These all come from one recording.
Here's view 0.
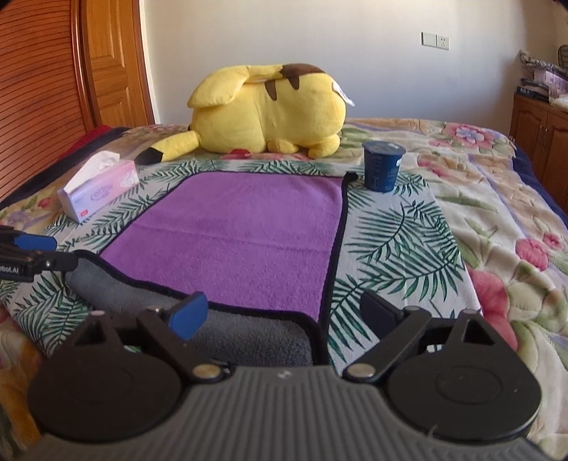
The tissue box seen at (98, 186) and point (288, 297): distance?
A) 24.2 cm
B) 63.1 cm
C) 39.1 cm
C
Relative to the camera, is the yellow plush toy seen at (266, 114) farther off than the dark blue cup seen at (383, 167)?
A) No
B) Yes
B
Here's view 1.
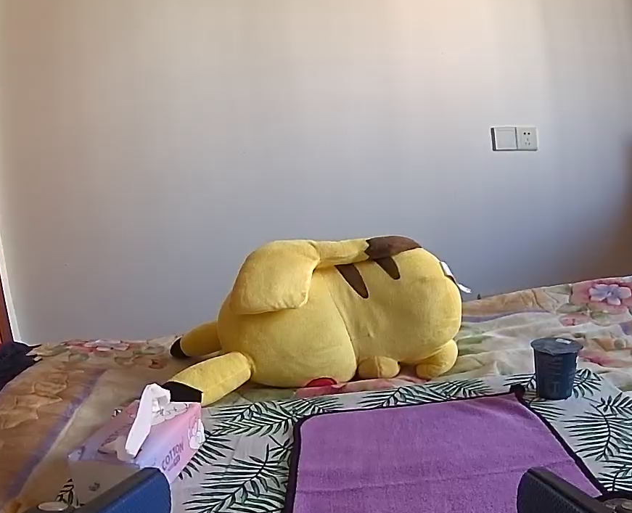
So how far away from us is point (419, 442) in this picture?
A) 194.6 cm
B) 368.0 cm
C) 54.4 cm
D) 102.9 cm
C
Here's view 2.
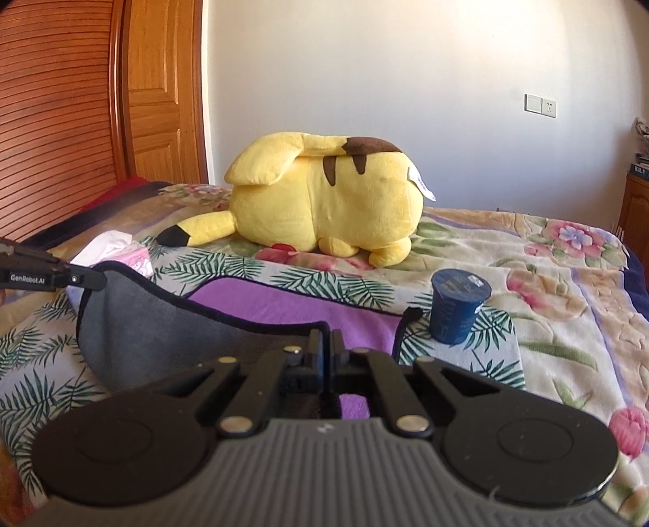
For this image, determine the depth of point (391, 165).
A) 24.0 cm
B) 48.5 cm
B
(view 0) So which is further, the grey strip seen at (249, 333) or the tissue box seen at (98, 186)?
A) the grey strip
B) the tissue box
B
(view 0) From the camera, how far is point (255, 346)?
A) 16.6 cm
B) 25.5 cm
A
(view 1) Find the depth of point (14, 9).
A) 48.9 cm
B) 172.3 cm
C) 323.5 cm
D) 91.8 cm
B
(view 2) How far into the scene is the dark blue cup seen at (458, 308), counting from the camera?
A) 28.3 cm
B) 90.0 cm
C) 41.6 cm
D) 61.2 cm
A
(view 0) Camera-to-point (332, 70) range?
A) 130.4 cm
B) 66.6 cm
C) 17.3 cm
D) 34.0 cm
A
